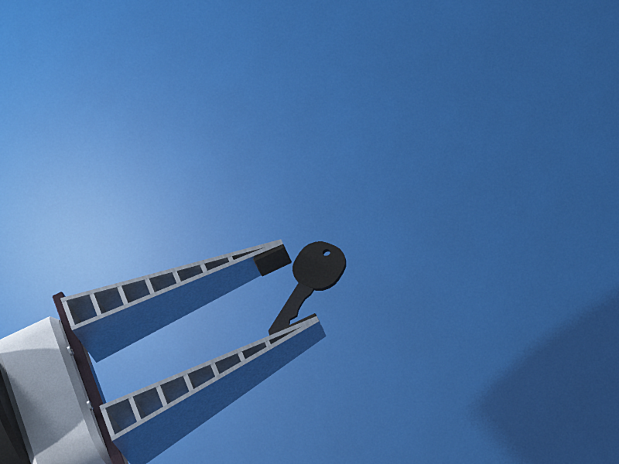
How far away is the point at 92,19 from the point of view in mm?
1345

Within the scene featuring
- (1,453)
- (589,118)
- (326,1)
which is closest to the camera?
(1,453)

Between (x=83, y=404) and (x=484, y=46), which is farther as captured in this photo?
(x=484, y=46)

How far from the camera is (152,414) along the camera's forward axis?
821 millimetres

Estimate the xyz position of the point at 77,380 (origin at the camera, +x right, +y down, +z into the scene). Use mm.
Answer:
(-115, 74, 845)

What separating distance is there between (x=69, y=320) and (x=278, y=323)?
106mm

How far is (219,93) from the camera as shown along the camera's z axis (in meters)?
1.278

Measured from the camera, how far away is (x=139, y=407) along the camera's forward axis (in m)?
0.836

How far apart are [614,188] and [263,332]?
26.2 centimetres

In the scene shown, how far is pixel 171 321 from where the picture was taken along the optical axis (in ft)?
2.891

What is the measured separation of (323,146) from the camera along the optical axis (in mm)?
1230

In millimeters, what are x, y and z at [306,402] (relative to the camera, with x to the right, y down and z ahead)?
(-2, 117, 1163)

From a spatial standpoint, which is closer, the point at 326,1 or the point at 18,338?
the point at 18,338

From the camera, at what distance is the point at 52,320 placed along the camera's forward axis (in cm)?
86.6

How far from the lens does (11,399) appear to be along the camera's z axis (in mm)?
847

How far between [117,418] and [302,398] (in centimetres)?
33.9

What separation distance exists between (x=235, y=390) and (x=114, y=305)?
0.275ft

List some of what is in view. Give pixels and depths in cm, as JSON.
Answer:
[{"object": "key", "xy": [310, 278], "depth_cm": 85.8}]
